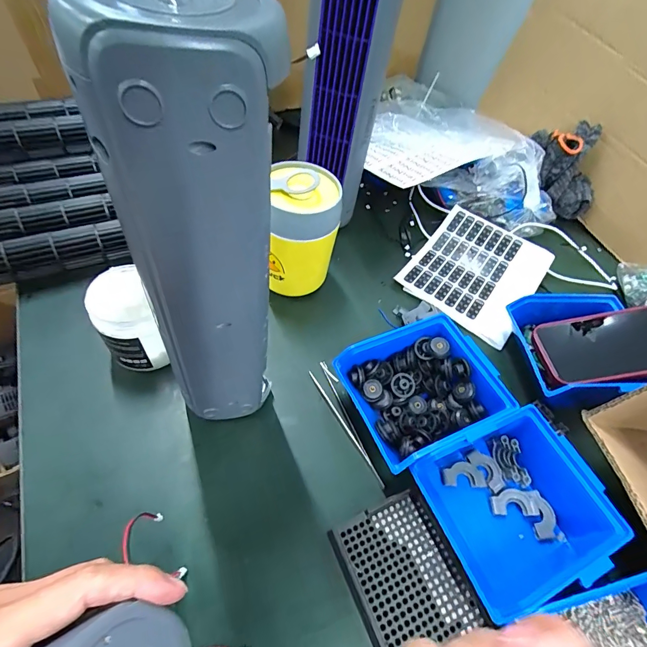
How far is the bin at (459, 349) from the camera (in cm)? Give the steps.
Opposite edges: (366, 428), (488, 359)
Actual size ~ 13.7 cm
Size in the image = sqrt((488 - 366)**2 + (428 - 359)**2) = 140 px
Focal length ~ 380 px
Distance = focal length * actual size / size in the image = 380 * 13.7 / 140 = 37.2 cm
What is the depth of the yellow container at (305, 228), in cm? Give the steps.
Opposite edges: (306, 161), (305, 296)
Actual size ~ 15.4 cm
Size in the image = sqrt((306 - 305)**2 + (296 - 161)**2) = 135 px
Distance = focal length * actual size / size in the image = 380 * 15.4 / 135 = 43.3 cm
